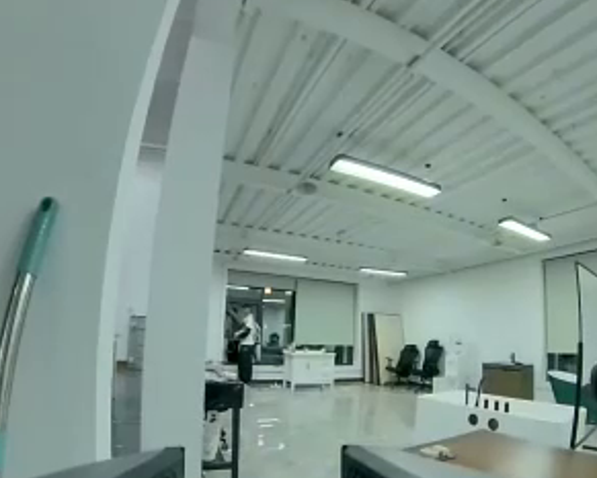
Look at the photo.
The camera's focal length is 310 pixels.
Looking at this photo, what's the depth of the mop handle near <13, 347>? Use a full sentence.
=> From the lens, the mop handle near <13, 347> is about 21 cm away.
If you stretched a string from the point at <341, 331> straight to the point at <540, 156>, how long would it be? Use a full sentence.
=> The actual distance between the point at <341, 331> and the point at <540, 156> is close to 384 cm.
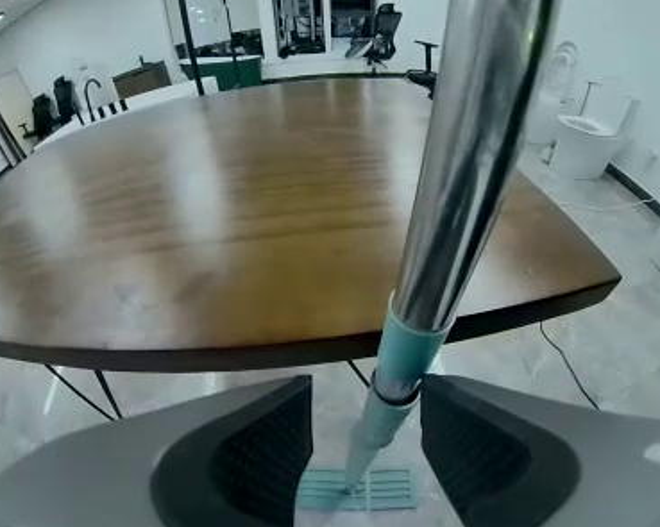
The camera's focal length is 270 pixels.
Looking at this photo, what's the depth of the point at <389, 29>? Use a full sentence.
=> From the lens, the point at <389, 29> is about 299 cm away.
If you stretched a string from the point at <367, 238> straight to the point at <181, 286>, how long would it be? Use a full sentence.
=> The actual distance between the point at <367, 238> and the point at <181, 286> is close to 11 cm.
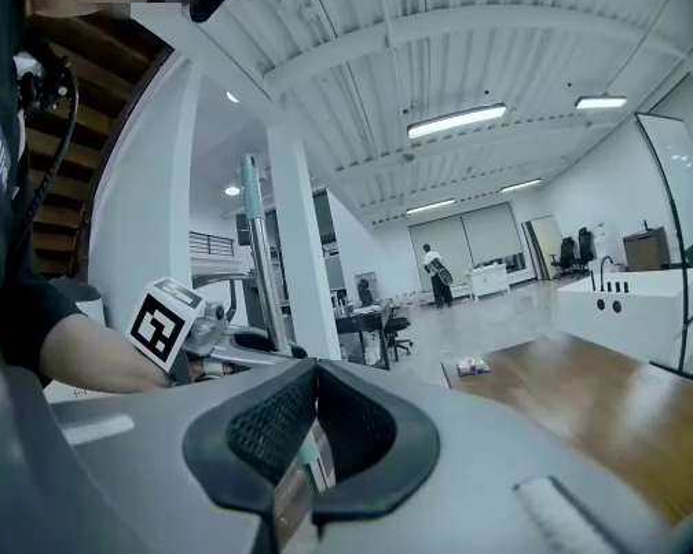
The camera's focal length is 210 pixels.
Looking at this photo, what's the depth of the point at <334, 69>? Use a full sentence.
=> From the lens, the point at <334, 69> is about 125 cm away.
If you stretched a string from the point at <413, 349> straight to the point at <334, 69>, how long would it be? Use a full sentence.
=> The actual distance between the point at <413, 349> and the point at <334, 69> is close to 345 cm.
